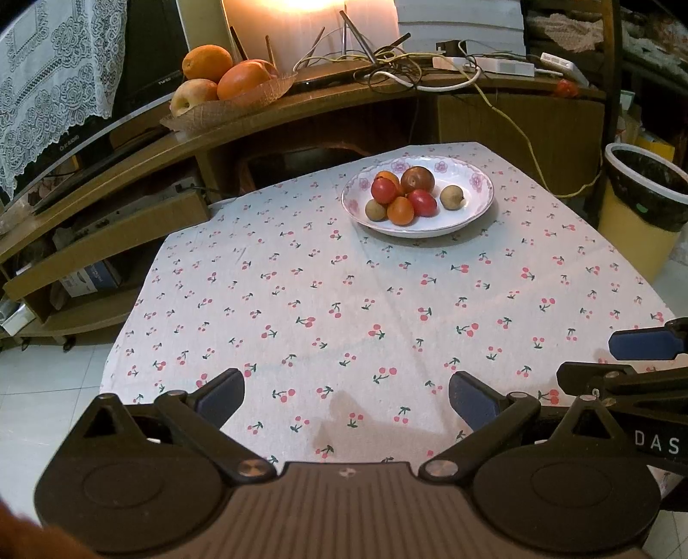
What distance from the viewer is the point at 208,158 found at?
1.488ft

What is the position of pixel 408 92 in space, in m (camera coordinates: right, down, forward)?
(0.101, -0.332, 0.432)

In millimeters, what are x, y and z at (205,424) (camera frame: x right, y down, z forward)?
(-38, 34, 76)

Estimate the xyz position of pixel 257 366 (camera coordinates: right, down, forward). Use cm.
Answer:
(-7.6, 5.8, 26.2)

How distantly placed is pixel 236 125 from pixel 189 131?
0.101 m

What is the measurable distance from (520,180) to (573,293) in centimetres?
22.2

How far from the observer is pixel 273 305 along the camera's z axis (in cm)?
31.1

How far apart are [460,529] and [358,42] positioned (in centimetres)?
74.9

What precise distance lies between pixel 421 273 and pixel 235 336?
0.188 m

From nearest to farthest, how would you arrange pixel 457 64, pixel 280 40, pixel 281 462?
1. pixel 281 462
2. pixel 457 64
3. pixel 280 40

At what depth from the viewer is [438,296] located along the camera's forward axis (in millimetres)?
278

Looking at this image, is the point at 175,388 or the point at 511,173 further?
the point at 511,173

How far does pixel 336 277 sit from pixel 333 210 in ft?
0.423

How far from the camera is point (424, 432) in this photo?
198 millimetres

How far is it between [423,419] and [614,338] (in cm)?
14.3

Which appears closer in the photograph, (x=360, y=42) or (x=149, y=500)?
(x=149, y=500)

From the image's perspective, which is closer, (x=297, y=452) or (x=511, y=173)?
(x=297, y=452)

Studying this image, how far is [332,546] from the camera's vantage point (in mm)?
39

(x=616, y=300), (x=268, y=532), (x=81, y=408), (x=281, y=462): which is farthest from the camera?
(x=81, y=408)

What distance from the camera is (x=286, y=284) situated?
1.080 feet

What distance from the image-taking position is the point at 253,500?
0.161 ft

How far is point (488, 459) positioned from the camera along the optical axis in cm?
6.2

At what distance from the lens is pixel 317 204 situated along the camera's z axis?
43.2 centimetres
